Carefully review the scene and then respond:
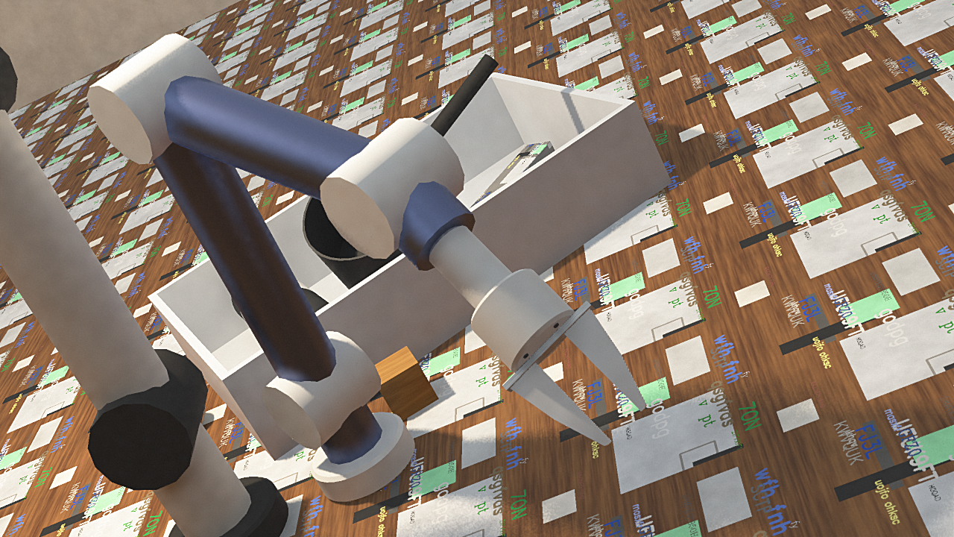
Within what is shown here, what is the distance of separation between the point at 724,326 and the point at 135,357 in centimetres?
58.6

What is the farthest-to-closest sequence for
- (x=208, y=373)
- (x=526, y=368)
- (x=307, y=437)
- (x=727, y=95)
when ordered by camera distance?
(x=727, y=95), (x=208, y=373), (x=307, y=437), (x=526, y=368)

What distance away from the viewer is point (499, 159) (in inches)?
80.37

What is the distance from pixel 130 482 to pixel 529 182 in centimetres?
58.5

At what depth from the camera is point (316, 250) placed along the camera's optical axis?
1.731 m

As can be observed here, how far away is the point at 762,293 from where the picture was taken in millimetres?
1397

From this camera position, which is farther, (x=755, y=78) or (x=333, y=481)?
(x=755, y=78)

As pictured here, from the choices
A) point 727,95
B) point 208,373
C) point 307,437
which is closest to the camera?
point 307,437

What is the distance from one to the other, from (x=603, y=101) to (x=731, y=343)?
0.480 m

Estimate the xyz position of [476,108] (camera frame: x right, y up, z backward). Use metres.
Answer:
(-0.001, 0.236, -2.007)

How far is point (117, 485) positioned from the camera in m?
1.699

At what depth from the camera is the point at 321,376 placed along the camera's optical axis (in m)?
1.371

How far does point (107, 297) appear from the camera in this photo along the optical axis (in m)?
1.310

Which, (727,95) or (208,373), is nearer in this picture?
(208,373)

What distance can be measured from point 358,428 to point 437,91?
1187 mm

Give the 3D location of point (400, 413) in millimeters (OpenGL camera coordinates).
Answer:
(-85, -161, -1508)

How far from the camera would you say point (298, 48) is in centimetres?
328.3

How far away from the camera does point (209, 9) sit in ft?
13.796

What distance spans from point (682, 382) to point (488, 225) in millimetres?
383

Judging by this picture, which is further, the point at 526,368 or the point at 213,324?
the point at 213,324

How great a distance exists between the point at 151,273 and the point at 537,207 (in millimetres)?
951

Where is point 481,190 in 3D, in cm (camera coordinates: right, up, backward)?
(0.7, 11.3, -197.3)

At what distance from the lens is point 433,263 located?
3.701ft
